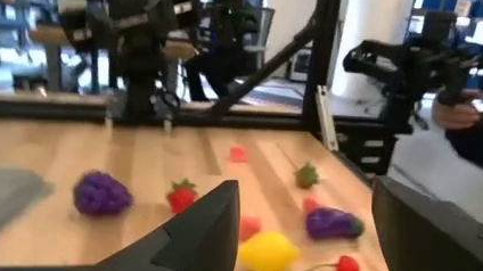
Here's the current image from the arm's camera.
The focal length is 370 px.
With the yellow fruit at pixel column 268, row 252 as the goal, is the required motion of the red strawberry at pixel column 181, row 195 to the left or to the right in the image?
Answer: right
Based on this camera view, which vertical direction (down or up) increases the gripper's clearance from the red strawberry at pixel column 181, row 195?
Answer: up
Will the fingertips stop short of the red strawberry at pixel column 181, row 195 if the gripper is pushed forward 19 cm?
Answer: yes
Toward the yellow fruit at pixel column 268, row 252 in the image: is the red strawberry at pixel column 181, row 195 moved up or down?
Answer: down
